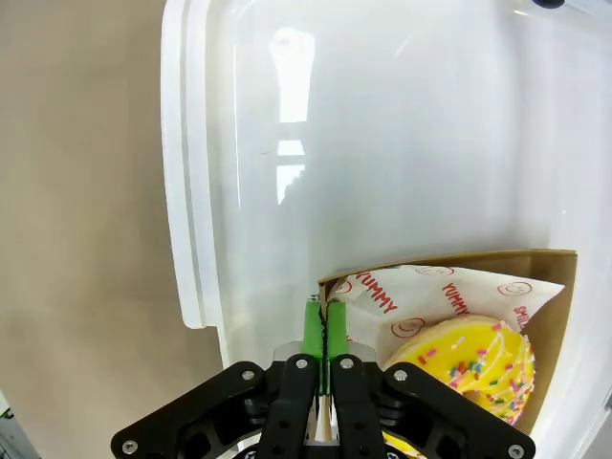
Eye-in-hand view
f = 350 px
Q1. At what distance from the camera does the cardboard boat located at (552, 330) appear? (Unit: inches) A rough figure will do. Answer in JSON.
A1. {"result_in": 6}

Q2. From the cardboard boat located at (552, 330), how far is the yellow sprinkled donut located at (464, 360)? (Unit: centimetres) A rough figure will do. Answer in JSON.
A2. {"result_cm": 8}

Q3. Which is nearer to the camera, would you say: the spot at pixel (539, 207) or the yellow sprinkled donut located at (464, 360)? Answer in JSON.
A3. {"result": "yellow sprinkled donut located at (464, 360)"}

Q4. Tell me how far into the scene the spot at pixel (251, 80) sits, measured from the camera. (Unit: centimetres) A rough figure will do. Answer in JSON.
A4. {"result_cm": 14}

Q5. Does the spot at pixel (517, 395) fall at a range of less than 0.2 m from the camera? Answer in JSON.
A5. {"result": true}

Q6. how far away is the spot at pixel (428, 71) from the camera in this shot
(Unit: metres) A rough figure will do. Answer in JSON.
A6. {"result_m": 0.14}

